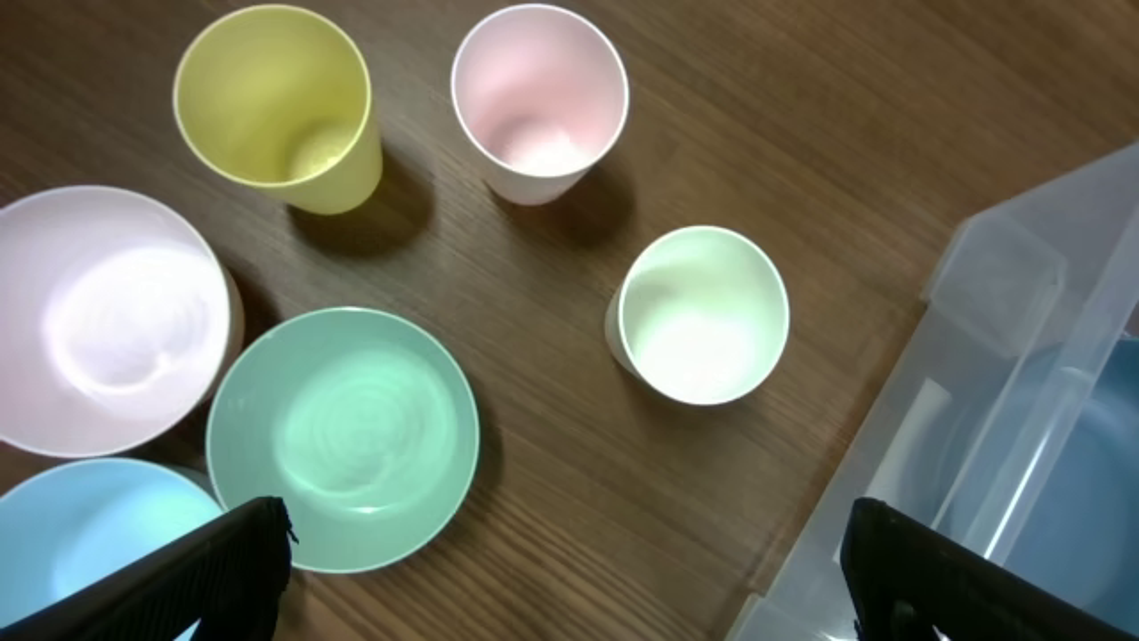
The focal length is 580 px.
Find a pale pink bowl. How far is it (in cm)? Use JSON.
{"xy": [98, 321], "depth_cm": 29.4}
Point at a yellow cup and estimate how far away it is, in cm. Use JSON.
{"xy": [276, 111], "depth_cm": 29.0}
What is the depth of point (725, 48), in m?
0.353
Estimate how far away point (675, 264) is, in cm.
29.7
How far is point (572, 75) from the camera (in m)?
0.285
